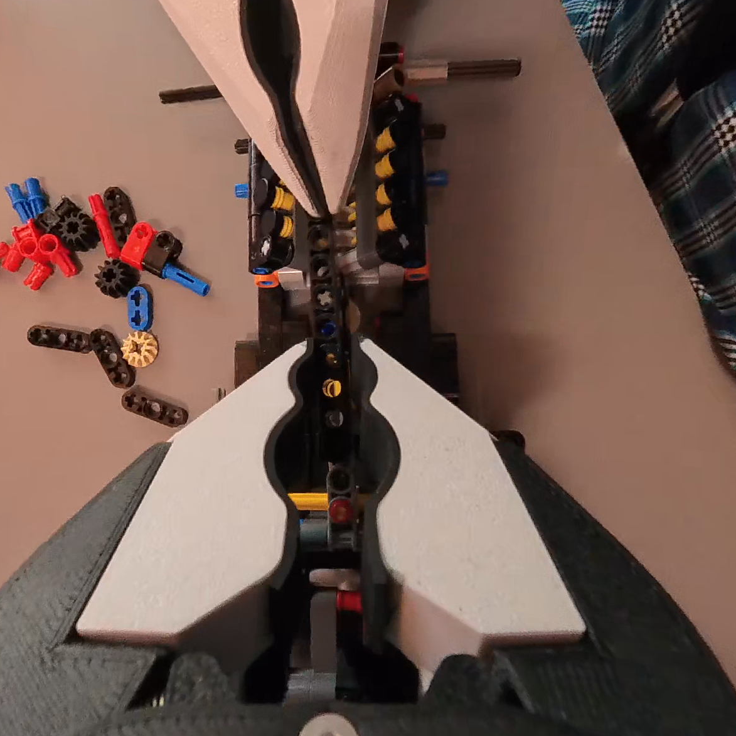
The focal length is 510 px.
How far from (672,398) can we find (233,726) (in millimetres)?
167

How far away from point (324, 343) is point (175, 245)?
7.6 cm

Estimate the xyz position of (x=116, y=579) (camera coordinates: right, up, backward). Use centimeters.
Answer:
(-3.5, -2.9, -6.6)

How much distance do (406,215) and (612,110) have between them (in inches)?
4.18

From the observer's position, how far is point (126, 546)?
0.231 ft

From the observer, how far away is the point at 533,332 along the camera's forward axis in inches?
6.87

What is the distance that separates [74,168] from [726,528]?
25.6cm

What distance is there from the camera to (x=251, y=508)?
79mm

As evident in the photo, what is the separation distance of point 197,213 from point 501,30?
0.125m

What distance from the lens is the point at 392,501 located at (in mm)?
81

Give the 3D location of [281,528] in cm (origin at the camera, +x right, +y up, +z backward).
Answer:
(-1.3, -2.5, -7.5)

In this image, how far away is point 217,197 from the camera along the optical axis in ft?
0.603

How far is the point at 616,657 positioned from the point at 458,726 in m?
0.023

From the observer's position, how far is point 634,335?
0.174 meters

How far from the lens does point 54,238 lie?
6.89 inches

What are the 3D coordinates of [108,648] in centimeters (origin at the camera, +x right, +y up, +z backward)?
(-3.2, -3.4, -5.8)

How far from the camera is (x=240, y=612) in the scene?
6.4cm

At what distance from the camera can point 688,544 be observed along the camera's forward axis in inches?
6.45
